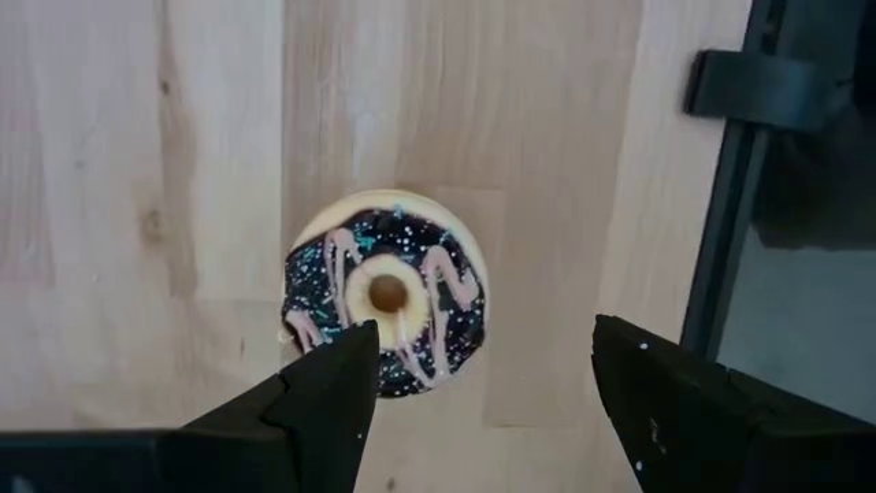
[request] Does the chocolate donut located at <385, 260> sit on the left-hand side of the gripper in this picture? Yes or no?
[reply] yes
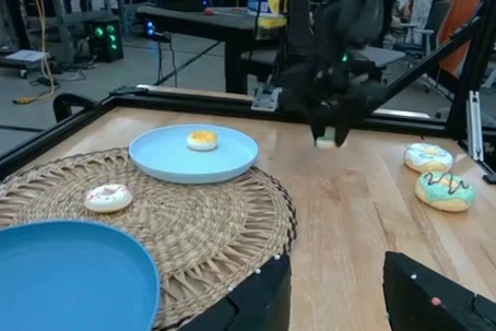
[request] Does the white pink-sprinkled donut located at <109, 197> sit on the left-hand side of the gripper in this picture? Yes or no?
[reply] yes
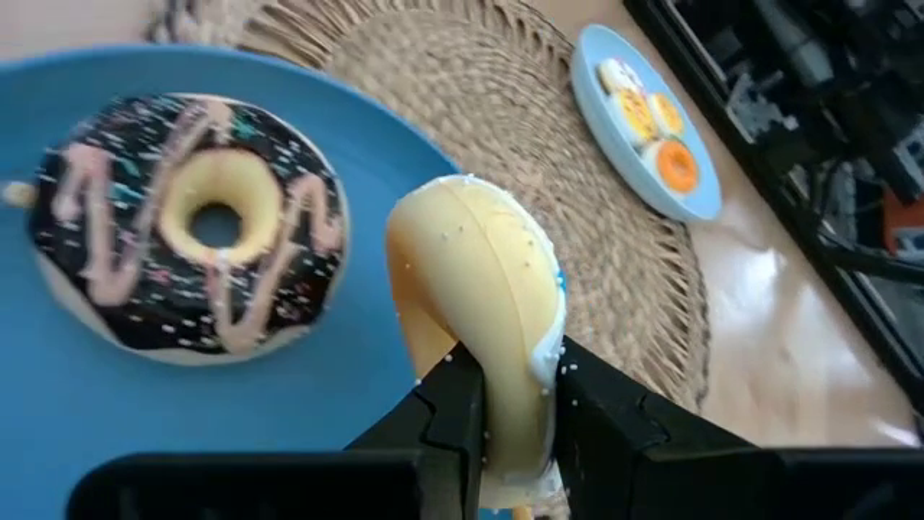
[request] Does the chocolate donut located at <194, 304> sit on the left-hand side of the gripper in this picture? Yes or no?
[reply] yes
